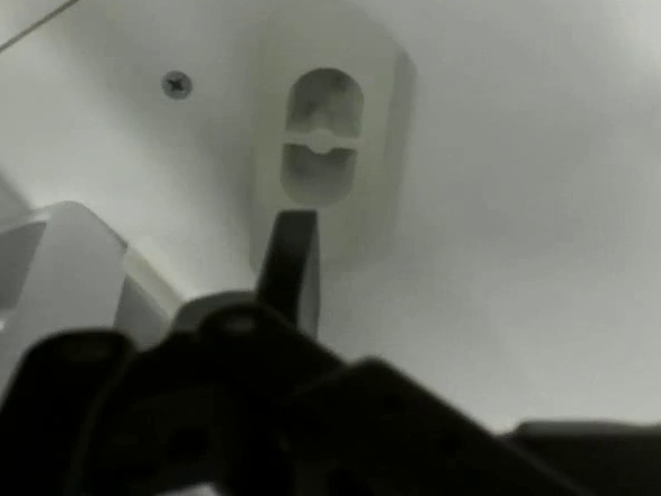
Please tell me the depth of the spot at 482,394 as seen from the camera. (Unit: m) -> About 0.307 meters.
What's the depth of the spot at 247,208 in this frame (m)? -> It's 0.259 meters away.
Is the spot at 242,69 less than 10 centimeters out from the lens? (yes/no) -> No.
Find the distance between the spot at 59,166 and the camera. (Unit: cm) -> It's about 24.6 centimeters away.
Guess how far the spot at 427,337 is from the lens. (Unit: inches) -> About 11.5 inches from the camera.
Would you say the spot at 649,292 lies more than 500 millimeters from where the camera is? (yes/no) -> No.
